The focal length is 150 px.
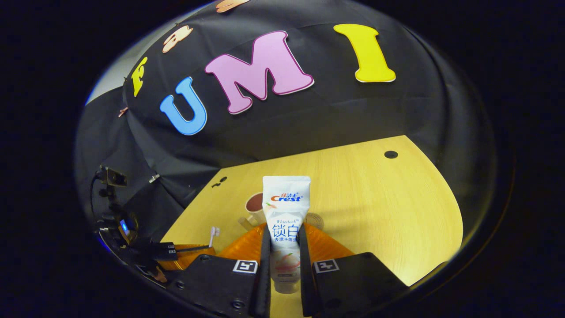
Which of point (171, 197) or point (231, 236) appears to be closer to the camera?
point (231, 236)

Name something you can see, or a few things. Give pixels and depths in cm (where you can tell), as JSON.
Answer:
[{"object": "toothbrush", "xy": [213, 232]}, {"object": "coaster", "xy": [316, 220], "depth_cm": 33.8}, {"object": "white toothpaste tube", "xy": [285, 207], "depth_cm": 12.9}, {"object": "cup", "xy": [253, 203], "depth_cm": 37.7}]

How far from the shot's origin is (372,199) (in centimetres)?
31.2

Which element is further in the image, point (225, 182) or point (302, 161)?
point (225, 182)

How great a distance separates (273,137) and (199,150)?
1.554 ft

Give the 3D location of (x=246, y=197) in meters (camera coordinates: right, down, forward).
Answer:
(-0.150, 0.163, 0.557)

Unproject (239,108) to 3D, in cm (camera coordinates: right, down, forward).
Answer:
(-18.1, -25.2, 52.4)

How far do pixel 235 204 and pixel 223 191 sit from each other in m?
0.18

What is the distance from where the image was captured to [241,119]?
0.56 m

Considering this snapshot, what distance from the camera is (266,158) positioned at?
29.27 inches

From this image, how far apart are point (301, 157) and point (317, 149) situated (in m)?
0.09

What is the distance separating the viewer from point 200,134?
65.1 centimetres

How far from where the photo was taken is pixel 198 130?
62.3 cm

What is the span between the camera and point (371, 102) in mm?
415

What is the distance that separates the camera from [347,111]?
0.47 meters

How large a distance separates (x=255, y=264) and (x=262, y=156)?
2.241 feet

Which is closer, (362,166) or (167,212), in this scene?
(362,166)

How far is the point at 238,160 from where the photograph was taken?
779 mm
